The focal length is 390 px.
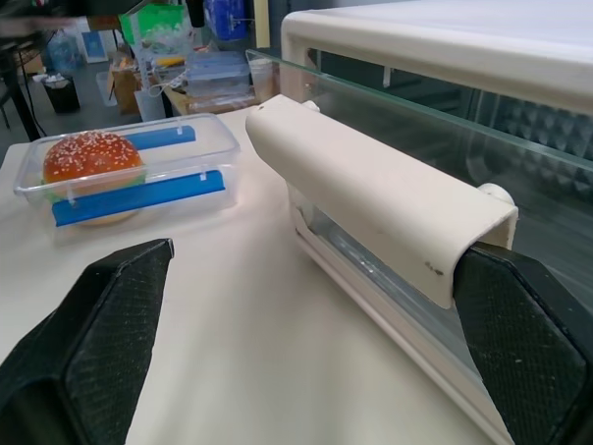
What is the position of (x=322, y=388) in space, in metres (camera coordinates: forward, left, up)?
(0.227, -0.015, -0.096)

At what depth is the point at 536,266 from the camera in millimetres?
74

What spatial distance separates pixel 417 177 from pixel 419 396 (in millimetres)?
158

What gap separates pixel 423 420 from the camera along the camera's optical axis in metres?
0.21

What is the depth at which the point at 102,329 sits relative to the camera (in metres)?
0.06

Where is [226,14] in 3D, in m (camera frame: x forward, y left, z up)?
(1.119, 0.205, 0.609)

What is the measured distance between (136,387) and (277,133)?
0.11 m

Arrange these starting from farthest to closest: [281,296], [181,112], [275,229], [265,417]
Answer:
[181,112], [275,229], [281,296], [265,417]

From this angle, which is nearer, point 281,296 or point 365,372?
point 365,372

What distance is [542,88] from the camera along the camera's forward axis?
0.420ft

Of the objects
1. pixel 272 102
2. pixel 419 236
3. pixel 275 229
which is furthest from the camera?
pixel 275 229

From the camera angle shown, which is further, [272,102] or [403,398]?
[403,398]

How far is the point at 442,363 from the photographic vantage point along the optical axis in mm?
201

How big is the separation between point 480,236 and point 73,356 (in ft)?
0.27

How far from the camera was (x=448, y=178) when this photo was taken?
0.352 ft

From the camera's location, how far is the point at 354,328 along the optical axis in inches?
10.33

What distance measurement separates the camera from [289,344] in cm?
25.4

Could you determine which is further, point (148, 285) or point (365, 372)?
point (365, 372)

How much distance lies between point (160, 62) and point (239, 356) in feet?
4.22

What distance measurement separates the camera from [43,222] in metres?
0.39

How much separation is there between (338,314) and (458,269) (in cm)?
19.2

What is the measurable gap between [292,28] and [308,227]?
134 millimetres

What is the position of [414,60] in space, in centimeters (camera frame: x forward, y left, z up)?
(17.0, -5.2, 7.1)
